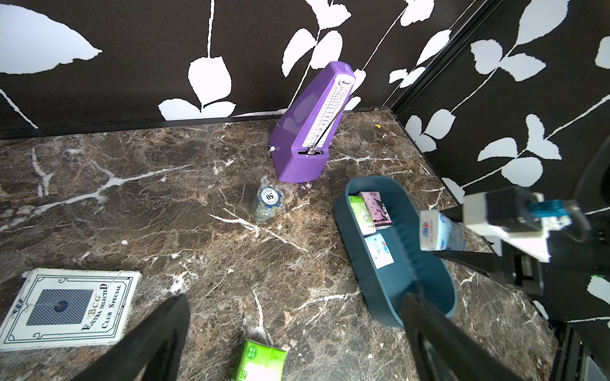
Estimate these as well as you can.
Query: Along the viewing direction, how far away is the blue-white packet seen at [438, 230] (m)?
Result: About 0.285 meters from the camera.
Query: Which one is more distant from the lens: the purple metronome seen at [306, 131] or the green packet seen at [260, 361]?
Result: I'd go with the purple metronome.
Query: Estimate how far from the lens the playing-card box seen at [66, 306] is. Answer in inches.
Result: It's 8.3 inches away.
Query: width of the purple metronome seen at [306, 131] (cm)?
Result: About 9.6 centimeters.
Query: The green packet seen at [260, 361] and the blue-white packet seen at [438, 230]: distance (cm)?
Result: Somewhere around 26.8 centimeters.
